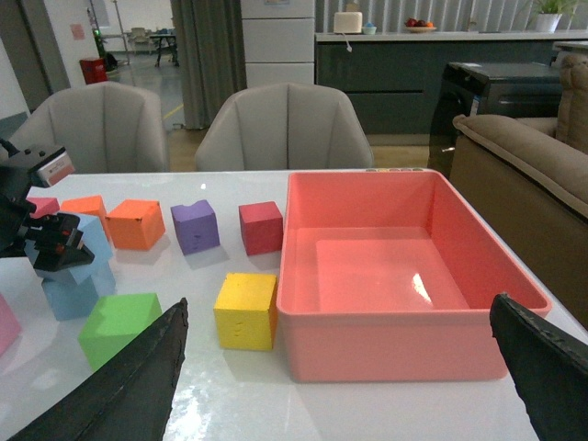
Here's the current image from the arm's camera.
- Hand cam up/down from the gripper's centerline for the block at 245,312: Down
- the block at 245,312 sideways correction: Left by 6 cm
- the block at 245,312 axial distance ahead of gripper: 21 cm
